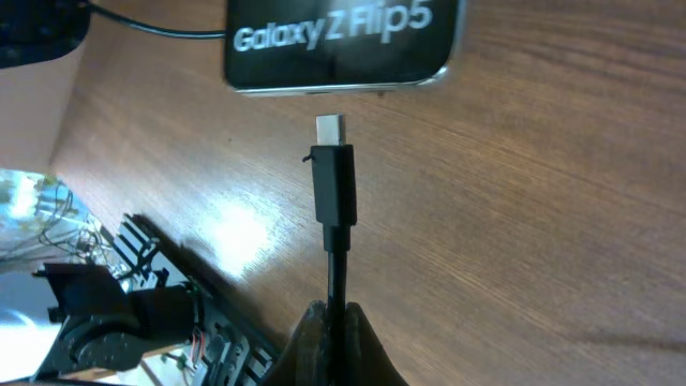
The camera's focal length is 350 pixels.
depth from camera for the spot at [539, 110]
~25.5 centimeters
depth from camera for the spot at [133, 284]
~45.0 centimeters
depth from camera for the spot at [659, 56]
~22.3 centimeters
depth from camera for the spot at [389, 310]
~29.7 centimeters
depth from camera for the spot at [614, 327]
~21.8 centimeters
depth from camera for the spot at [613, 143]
~23.0 centimeters
